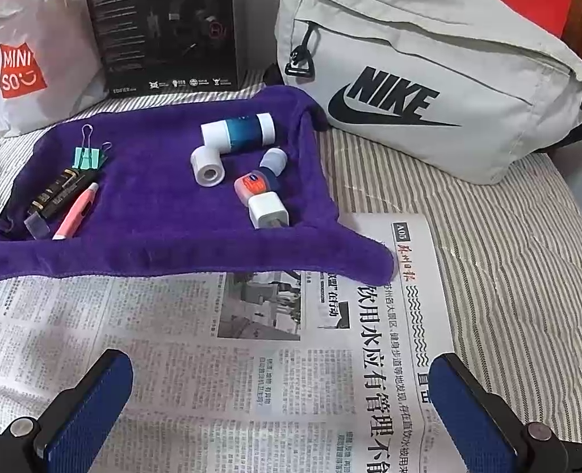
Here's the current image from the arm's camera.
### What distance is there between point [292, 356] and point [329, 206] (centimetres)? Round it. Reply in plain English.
About 12 centimetres apart.

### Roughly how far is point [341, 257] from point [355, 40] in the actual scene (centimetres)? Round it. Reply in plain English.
Somewhere around 24 centimetres.

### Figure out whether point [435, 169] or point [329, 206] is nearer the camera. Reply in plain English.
Point [329, 206], it seems.

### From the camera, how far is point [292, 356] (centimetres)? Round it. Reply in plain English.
I'd estimate 23 centimetres.

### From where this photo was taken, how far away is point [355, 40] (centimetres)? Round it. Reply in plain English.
Depth: 33 centimetres.

